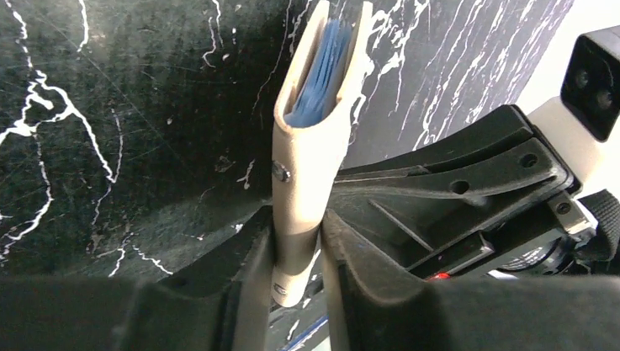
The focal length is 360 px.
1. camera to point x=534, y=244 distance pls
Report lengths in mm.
approx. 182 millimetres
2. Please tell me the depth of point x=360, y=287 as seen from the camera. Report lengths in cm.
approx. 7.0 centimetres
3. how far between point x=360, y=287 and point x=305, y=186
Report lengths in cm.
approx. 3.5 centimetres
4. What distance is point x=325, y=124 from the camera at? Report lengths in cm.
approx. 8.6 centimetres
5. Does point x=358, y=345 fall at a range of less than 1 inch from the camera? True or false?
false
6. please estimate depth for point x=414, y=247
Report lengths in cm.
approx. 20.8 centimetres
